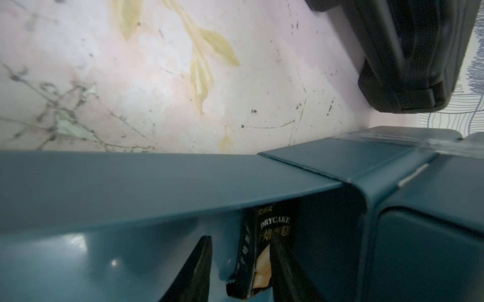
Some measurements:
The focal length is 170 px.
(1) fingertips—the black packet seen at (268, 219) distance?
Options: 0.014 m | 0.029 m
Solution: 0.029 m
